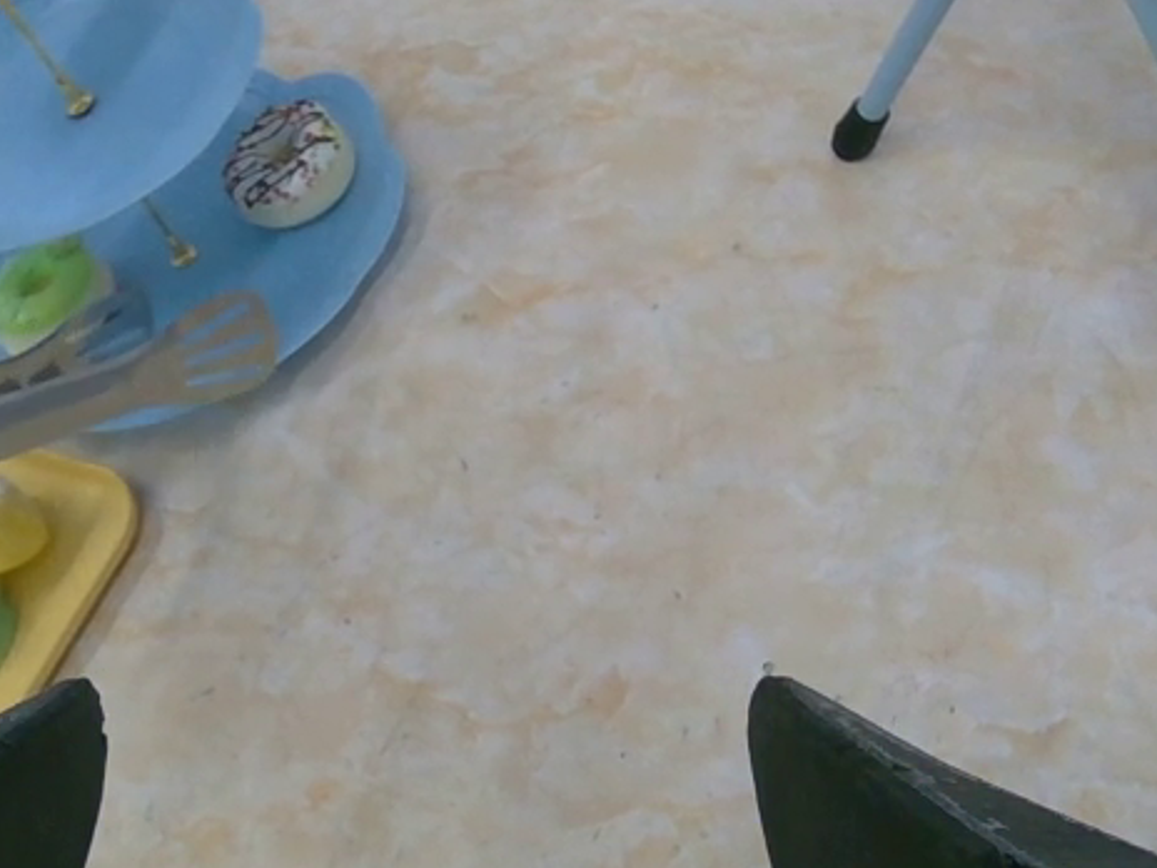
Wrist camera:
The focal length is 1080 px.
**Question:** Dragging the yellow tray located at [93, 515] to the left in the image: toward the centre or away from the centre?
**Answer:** away from the centre

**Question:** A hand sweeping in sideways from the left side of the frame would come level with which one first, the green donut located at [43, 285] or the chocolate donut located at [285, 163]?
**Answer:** the green donut

